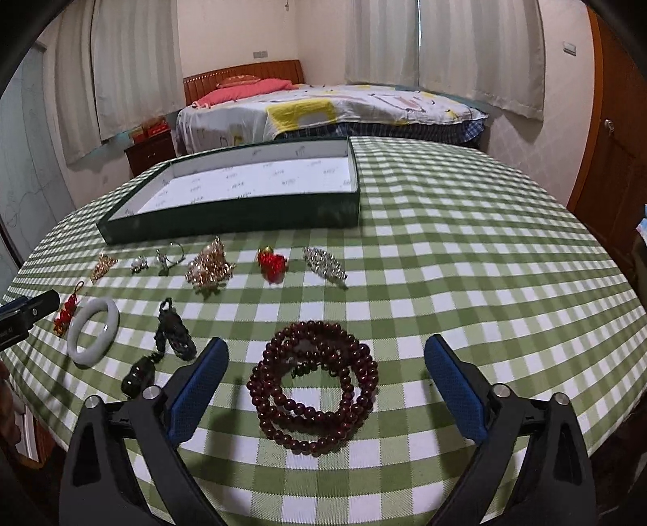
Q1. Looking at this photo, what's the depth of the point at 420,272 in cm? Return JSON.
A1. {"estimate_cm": 17.5}

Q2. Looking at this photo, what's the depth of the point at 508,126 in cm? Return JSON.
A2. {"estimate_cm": 106.5}

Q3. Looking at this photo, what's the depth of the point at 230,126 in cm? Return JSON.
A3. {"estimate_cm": 75.1}

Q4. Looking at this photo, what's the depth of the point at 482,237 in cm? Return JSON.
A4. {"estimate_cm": 20.6}

